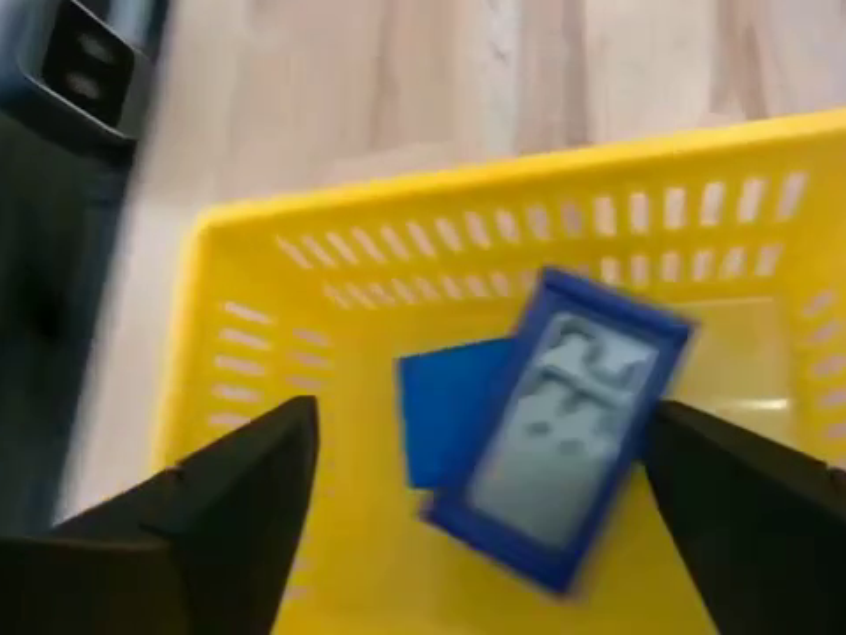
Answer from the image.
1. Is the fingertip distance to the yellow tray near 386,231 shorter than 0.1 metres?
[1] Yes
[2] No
[1] Yes
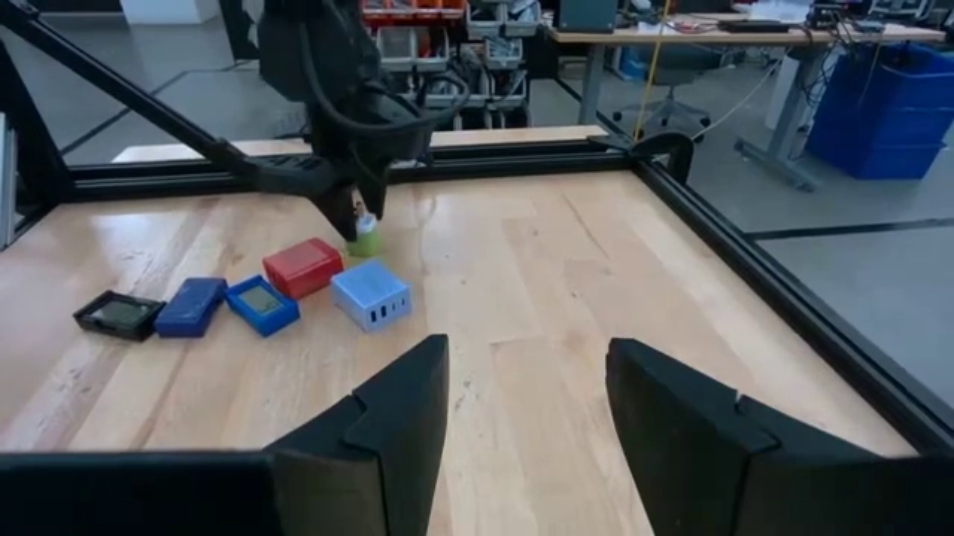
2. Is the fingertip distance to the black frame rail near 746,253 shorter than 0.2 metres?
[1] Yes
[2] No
[2] No
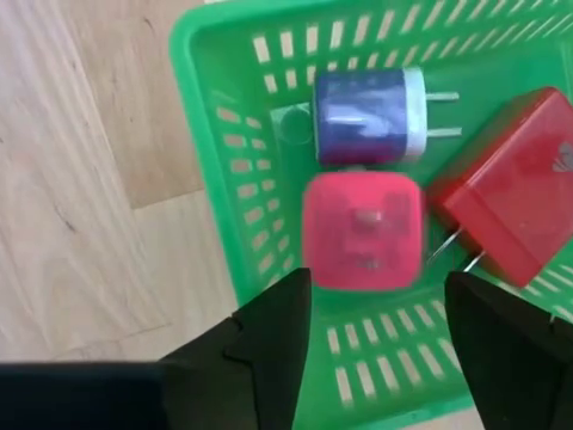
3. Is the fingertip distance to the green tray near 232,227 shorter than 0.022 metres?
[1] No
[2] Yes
[1] No
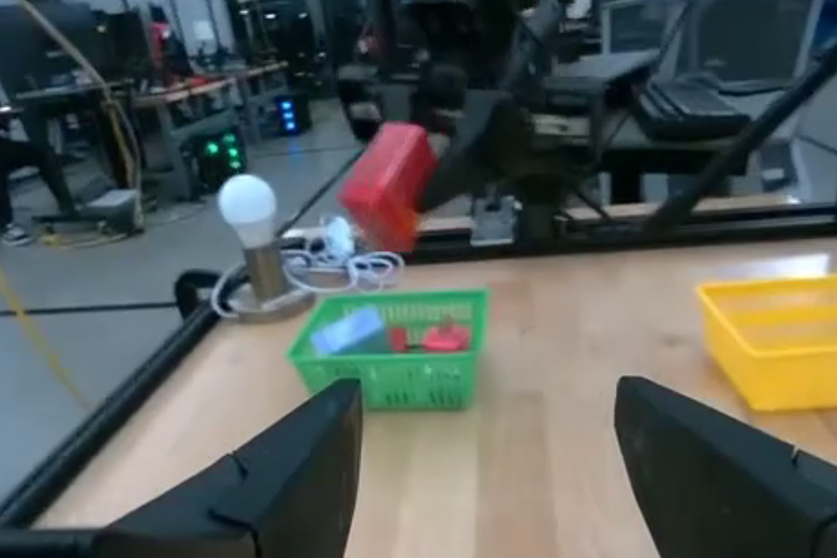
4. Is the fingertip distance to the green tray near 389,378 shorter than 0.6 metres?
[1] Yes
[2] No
[1] Yes
